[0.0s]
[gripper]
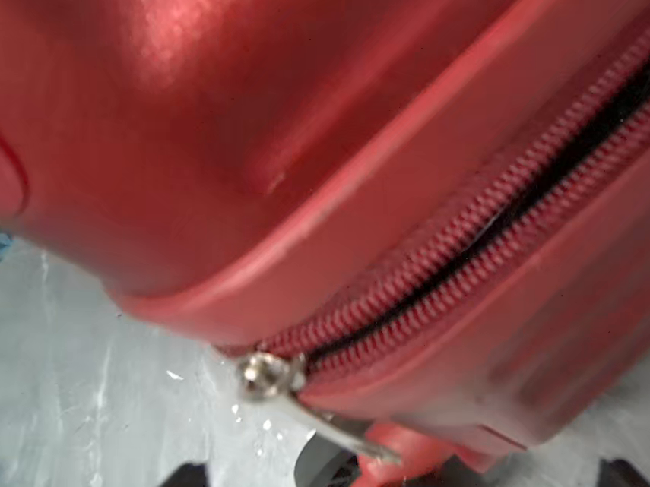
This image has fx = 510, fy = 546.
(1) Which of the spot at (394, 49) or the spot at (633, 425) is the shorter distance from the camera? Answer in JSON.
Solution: {"result": "spot at (394, 49)"}
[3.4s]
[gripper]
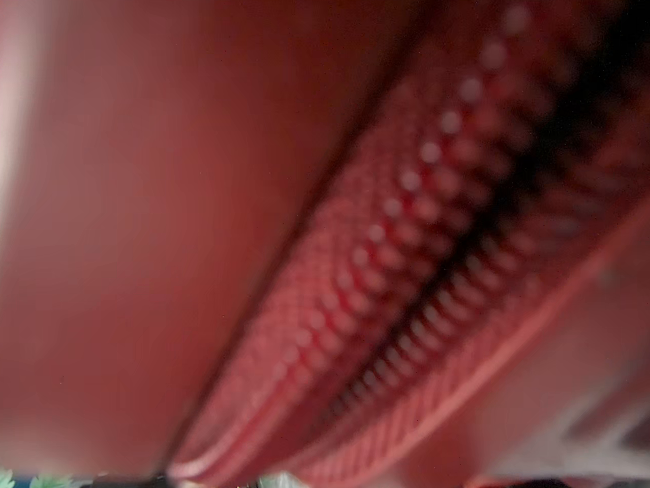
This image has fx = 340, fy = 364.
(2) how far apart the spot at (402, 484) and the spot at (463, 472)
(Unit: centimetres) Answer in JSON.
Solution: {"result_cm": 0.9}
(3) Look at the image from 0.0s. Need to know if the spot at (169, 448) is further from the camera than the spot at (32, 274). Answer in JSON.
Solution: {"result": false}
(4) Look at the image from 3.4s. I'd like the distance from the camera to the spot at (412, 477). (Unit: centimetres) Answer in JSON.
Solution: {"result_cm": 4.8}
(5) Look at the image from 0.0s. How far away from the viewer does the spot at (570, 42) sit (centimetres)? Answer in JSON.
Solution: {"result_cm": 6.7}
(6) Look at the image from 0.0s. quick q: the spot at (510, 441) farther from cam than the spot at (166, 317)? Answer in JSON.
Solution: {"result": true}
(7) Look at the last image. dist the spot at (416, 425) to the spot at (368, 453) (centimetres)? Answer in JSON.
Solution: {"result_cm": 0.9}
